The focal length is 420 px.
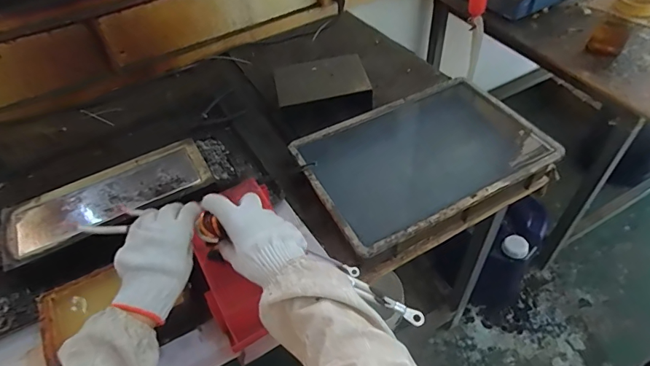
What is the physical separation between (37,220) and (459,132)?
0.81 m

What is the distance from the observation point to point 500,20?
1272 mm

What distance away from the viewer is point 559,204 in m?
1.67

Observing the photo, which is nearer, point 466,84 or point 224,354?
point 224,354

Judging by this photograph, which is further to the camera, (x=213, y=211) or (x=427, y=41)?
(x=427, y=41)

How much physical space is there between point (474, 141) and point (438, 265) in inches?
24.01

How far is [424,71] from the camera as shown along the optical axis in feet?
3.66

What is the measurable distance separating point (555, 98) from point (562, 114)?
9.2 centimetres

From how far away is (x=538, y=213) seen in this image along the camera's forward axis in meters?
1.30

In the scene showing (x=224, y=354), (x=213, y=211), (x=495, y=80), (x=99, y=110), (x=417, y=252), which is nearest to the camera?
(x=213, y=211)

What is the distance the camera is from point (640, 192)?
1.61 metres

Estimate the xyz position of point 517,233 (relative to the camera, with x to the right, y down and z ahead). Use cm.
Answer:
(58.2, 15.4, 128.7)

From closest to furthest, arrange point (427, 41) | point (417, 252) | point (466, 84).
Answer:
point (417, 252) → point (466, 84) → point (427, 41)

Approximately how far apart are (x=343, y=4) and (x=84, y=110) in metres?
0.79

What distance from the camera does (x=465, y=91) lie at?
3.092 feet

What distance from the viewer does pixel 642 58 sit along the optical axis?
112.1cm

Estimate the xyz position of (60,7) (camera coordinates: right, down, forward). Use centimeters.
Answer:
(-60.9, -40.3, 97.5)

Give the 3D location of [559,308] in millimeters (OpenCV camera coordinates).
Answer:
(822, 441, 1489)

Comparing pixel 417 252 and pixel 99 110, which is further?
pixel 99 110

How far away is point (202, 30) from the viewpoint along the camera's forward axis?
1203mm

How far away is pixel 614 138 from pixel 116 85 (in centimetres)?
131.3

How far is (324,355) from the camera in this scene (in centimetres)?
38.2

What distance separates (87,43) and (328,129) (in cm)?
67.9
